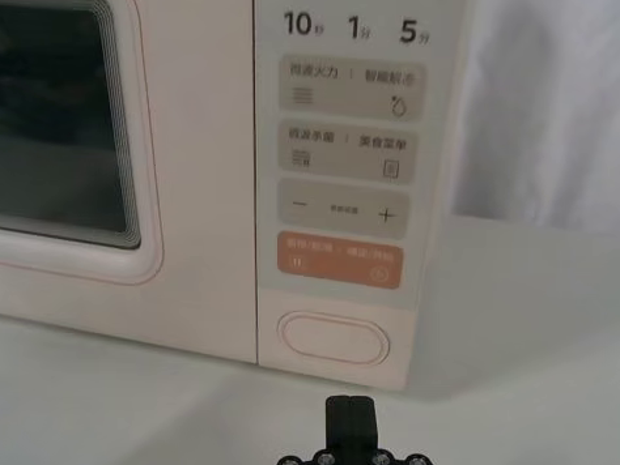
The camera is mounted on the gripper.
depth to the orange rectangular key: 24.1 cm
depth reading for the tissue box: Tissue box not visible
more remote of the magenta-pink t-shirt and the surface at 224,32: Not in the image
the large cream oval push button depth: 26.3 cm
